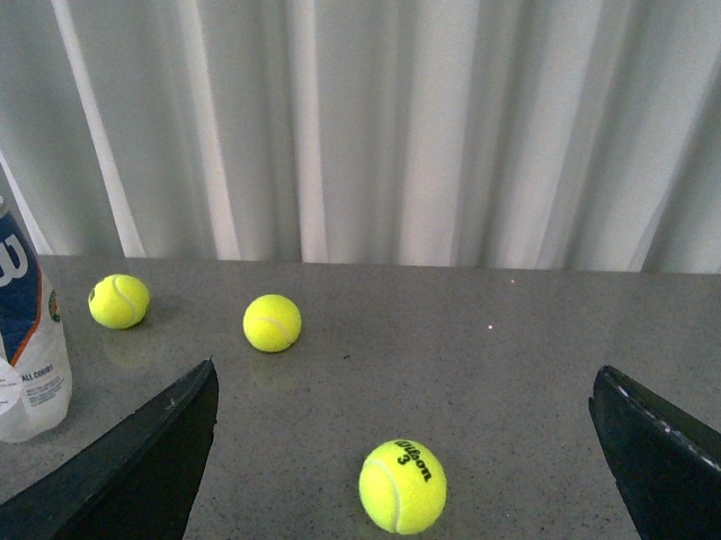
<question>Describe the move, relative to the hand, that would put the fingertips at the can. In cm, please.</question>
<answer>27.0 cm to the left, then 18.1 cm down, then 19.2 cm forward</answer>
